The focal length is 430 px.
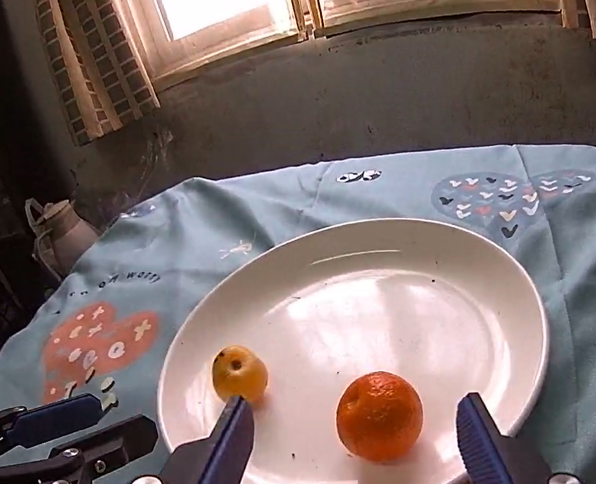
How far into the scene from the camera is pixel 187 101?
1.14m

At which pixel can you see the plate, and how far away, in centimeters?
(509, 287), 25.4 centimeters

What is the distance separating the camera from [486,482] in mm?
79

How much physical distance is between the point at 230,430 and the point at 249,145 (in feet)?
3.63

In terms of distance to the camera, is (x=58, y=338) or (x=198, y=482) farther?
(x=58, y=338)

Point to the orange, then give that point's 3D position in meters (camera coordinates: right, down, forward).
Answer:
[379, 416], at (0.038, 0.084, 0.190)

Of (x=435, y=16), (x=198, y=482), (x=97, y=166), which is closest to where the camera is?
(x=198, y=482)

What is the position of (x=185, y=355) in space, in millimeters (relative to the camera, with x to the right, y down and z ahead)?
(-87, 83, 308)

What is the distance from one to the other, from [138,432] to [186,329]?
0.511ft

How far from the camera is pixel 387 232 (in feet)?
1.16

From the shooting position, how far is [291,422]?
0.25 meters

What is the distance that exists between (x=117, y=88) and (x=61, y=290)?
28.75 inches

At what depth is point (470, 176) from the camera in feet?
1.42

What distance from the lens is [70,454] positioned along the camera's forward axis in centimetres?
13.3

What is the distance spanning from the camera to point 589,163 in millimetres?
382

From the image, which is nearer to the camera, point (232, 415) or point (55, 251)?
point (232, 415)

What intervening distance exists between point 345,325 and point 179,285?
186 mm

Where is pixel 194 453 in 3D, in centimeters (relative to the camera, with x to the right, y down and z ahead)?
(-2.6, 4.9, 9.0)

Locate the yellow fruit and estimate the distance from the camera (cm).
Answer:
(239, 373), 25.8 cm

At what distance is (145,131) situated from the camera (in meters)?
1.25
